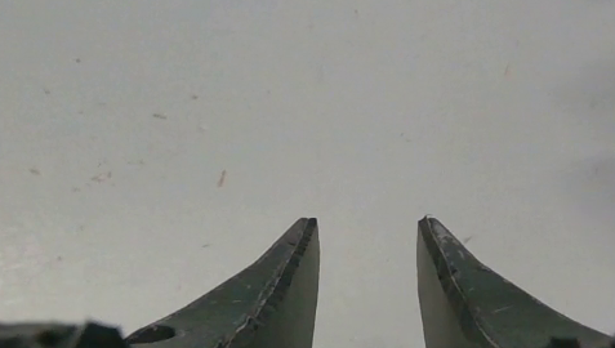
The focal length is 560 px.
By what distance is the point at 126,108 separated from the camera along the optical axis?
0.247 metres

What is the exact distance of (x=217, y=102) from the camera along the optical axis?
239mm

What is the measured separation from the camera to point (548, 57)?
213mm

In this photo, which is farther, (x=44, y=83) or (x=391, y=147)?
(x=44, y=83)

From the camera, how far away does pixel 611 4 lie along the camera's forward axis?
0.206 m

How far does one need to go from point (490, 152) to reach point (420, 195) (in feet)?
0.111

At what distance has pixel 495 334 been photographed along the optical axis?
2.81 inches

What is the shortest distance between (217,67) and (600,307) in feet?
0.626

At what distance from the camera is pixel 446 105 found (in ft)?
0.731

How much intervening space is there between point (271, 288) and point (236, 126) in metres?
0.151

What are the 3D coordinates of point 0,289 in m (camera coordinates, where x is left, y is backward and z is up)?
(0.139, -0.269, -0.052)

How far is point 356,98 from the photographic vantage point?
0.751 feet

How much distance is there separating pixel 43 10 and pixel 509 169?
208 millimetres

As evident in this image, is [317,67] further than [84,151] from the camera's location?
No

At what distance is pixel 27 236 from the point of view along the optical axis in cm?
26.3

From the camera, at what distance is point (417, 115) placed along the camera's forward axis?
226 mm

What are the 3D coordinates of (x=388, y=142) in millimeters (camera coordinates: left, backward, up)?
(-34, -229, 13)

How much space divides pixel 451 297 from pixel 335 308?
15.8 centimetres

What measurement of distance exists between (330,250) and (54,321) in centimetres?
13.2

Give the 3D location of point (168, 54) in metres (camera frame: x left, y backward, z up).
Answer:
(0.058, -0.240, 0.050)
